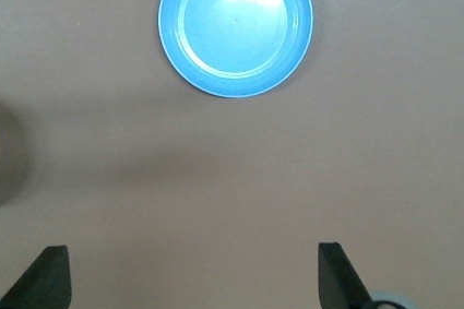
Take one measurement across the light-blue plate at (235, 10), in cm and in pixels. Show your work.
Actual span ≈ 19.6 cm
Edges: (158, 19), (312, 19)
Span in pixels = 312 − 158 = 154 px
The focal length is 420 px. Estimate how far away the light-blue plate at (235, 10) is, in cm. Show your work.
Distance from the camera = focal length × actual span / span in pixels = 420 × 19.6 / 154 = 53.5 cm
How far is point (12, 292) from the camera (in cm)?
11.6
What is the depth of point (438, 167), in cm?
58.6
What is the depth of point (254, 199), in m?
0.601
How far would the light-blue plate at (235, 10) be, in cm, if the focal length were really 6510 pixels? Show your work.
Distance from the camera = focal length × actual span / span in pixels = 6510 × 19.6 / 154 = 828.5 cm
